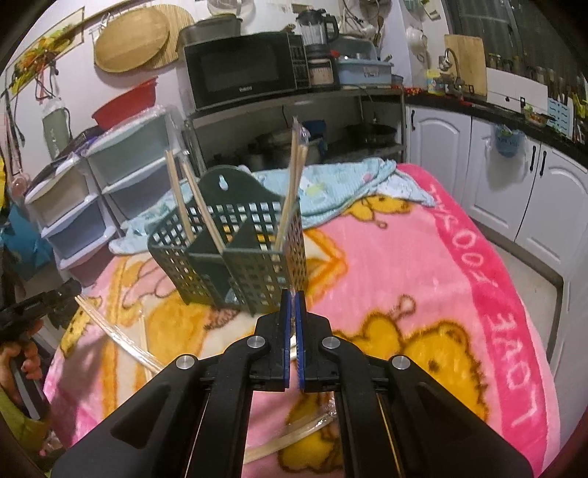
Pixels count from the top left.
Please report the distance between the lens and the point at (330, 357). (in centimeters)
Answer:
7.4 cm
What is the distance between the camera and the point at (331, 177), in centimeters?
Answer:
48.6 cm
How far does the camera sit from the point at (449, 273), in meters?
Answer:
0.255 m
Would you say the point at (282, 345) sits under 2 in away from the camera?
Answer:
no
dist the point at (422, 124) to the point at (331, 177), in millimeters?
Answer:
1013 mm
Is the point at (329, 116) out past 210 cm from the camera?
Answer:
no
